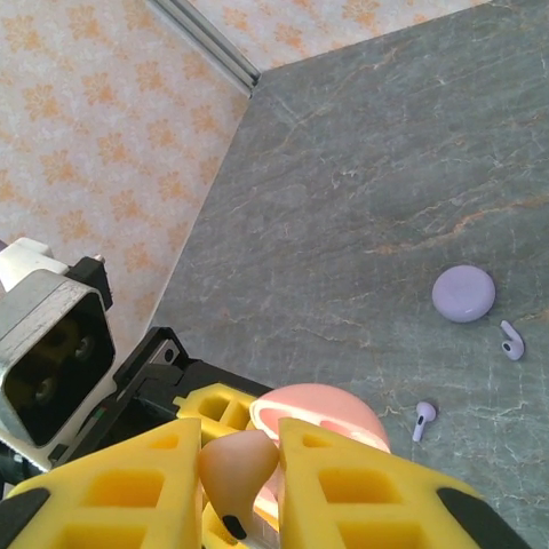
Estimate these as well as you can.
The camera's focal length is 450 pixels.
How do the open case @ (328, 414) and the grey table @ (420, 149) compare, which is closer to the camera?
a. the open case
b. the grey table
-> a
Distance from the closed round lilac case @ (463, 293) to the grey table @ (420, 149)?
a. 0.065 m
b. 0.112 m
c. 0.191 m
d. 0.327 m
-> c
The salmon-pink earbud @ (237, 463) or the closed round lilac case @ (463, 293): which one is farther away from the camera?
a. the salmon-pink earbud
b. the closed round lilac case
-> b
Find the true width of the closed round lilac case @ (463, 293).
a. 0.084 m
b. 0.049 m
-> b
